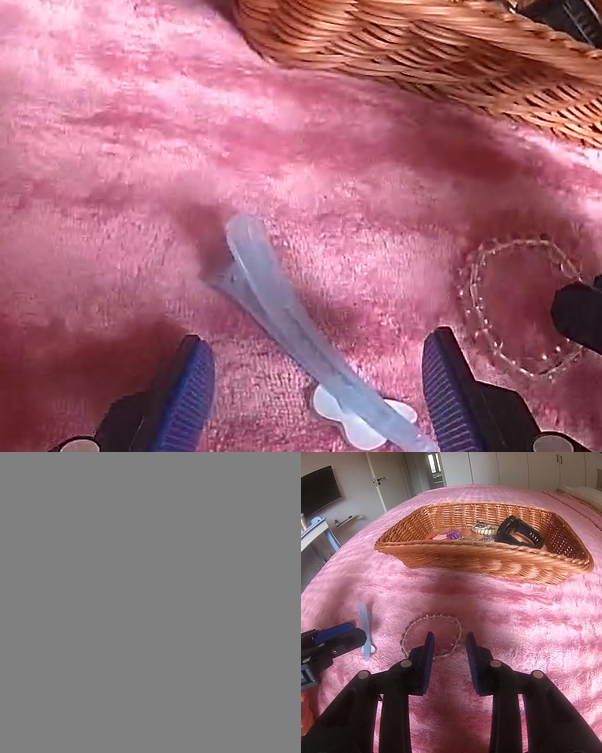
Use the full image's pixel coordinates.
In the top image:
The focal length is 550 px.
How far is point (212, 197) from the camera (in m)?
0.156
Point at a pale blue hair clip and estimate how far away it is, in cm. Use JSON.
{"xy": [313, 343], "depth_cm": 13.5}
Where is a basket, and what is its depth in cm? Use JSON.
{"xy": [412, 40], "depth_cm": 18.8}
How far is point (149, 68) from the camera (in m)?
0.179
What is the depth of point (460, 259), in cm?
17.7
